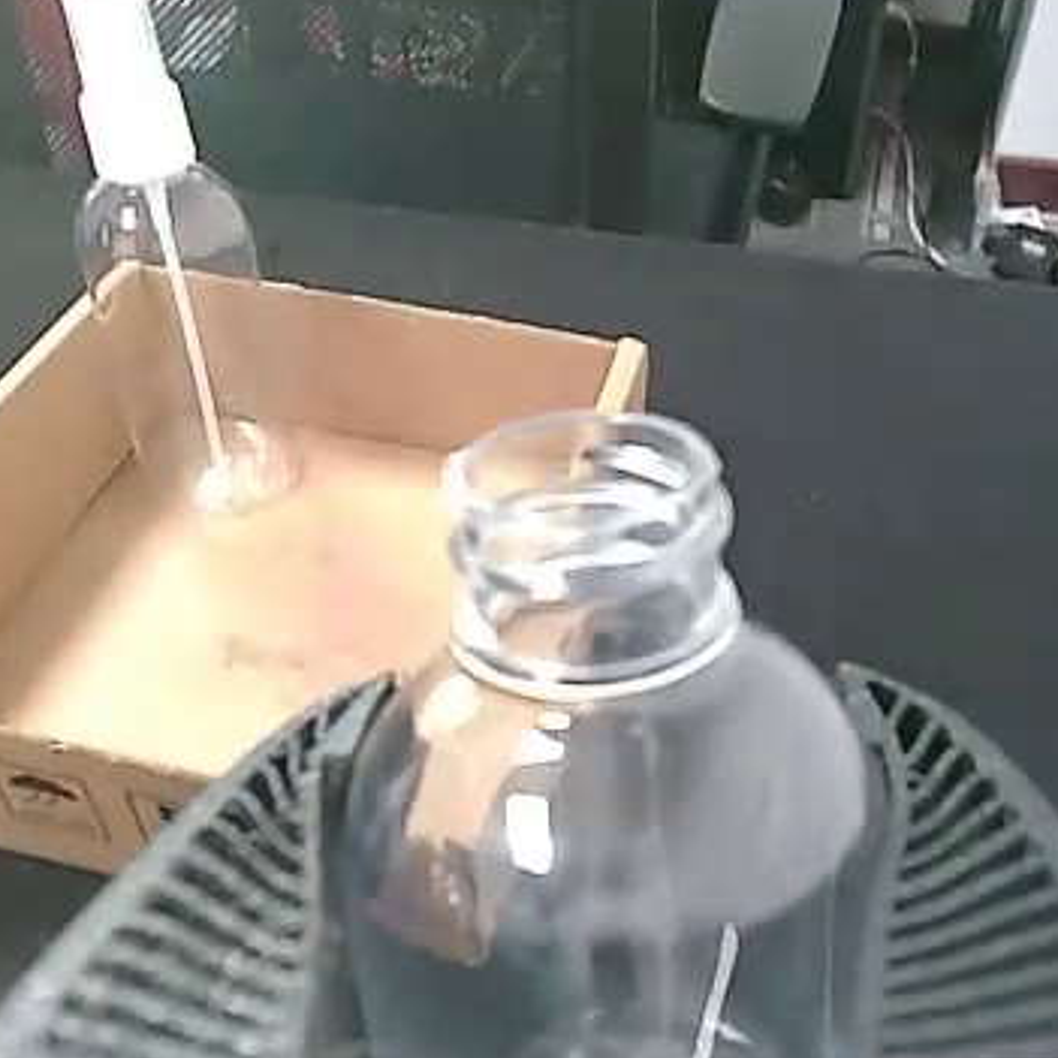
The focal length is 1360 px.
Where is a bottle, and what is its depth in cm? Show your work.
Pixel: (598, 836)
Opposite edges: (345, 812), (869, 812)
Size in pixels = 869 − 345 = 524 px
Physical size ≈ 4.1 cm
Depth = focal length × physical size / size in pixels = 1360 × 4.1 / 524 = 10.6 cm
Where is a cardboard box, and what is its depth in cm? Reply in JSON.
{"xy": [34, 652], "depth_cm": 34.2}
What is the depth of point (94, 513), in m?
0.377
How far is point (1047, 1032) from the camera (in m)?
0.085
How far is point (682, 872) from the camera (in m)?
0.098
